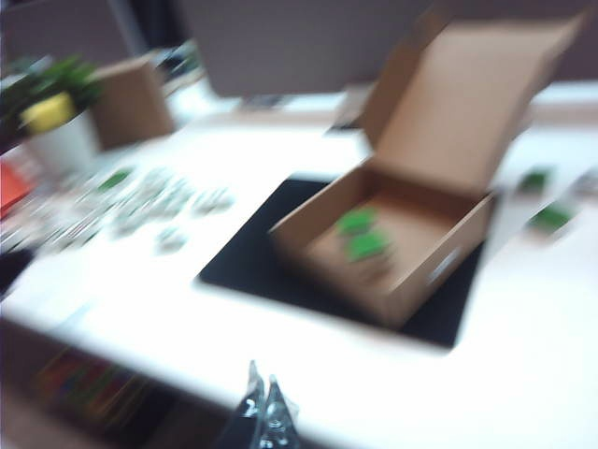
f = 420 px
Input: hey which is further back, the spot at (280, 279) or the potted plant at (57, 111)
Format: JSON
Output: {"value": "potted plant at (57, 111)"}
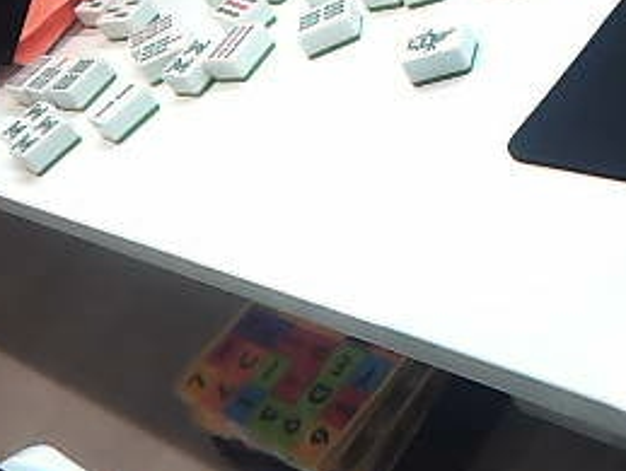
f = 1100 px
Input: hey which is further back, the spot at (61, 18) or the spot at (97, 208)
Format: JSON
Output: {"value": "spot at (61, 18)"}
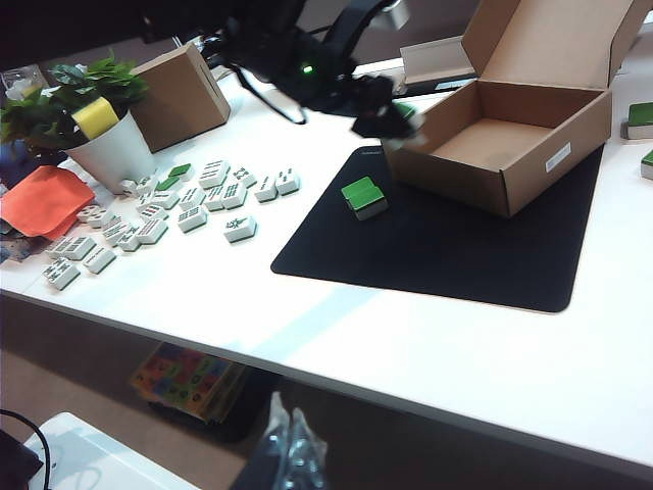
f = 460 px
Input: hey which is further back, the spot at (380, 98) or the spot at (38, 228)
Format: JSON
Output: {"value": "spot at (38, 228)"}
